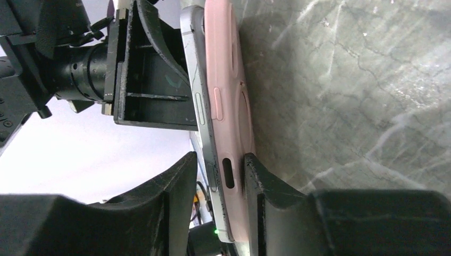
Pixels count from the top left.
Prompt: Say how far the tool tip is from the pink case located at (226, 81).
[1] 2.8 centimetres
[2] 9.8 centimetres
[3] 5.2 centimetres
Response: 3

